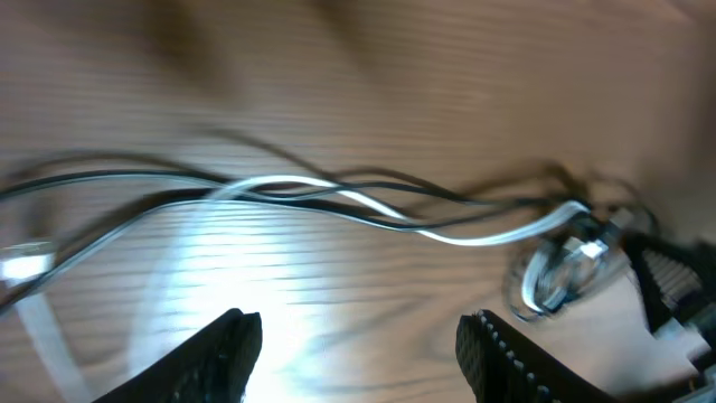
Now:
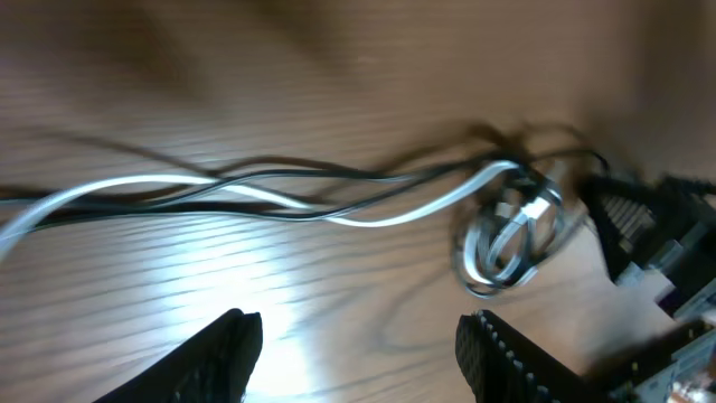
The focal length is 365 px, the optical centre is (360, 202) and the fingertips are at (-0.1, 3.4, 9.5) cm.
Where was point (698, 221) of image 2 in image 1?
out of view
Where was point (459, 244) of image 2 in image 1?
[514, 270]
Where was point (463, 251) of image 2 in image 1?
[522, 277]
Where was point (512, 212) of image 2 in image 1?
[575, 247]
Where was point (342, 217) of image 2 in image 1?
[431, 232]
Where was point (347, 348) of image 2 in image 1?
[399, 351]
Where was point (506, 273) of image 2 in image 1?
[551, 302]
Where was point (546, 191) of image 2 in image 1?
[606, 235]
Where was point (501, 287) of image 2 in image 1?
[547, 314]
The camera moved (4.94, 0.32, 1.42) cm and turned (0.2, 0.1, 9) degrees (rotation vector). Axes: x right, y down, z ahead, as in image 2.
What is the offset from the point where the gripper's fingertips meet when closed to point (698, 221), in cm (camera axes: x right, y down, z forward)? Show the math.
In image 1: out of view, so can't triangulate
Estimated depth ≈ 19.7 cm
Right of the camera ≈ 18.5 cm
Down from the camera ≈ 1.0 cm
From the fingertips = (right, down, depth) - fingertips = (18.5, 1.0, 19.7) - (-0.1, 3.4, 9.5) = (18.6, -2.4, 10.2) cm
Between the fingers? no
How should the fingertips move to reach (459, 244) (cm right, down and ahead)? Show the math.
In image 1: (514, 270)
Lens distortion: small
Corrected for the turn = (514, 270) rotated by (-0.2, -0.1, -9) degrees = (522, 246)
Parallax in x = 522 - 459 = 63 px
Pixels from centre = 522 - 360 = 162 px
Depth = (focal length × move right - pixels from centre × move ahead) / parallax = (365 × 4.94 - 162 × 1.42) / 63 = (1803.1 - 230.04) / 63 = 1573.06 / 63 = 25.0 cm
Right of the camera = (x - centre x) × depth / focal length = (459 - 360) × 25.0 / 365 = 6.8 cm
Down from the camera = (y - centre y) × depth / focal length = (244 - 202) × 25.0 / 365 = 2.9 cm
From the fingertips = (right, down, depth) - fingertips = (6.8, 2.9, 25.0) - (-0.1, 3.4, 9.5) = (6.9, -0.5, 15.5) cm
Between the fingers? no
